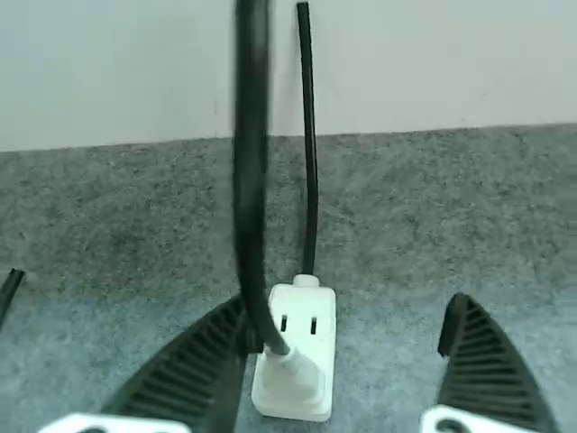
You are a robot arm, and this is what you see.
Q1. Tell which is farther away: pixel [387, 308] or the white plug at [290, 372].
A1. pixel [387, 308]

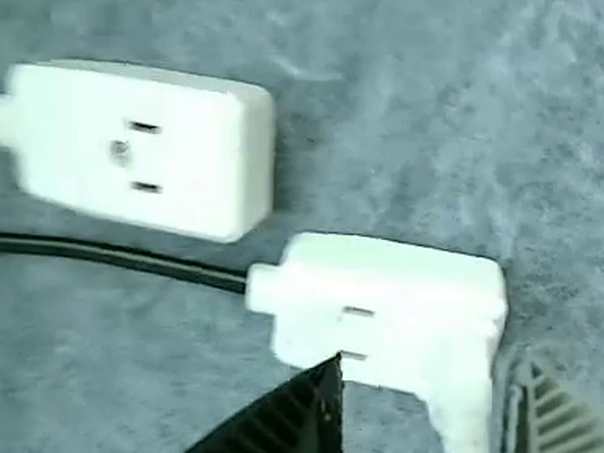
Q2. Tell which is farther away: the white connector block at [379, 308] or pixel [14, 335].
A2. pixel [14, 335]

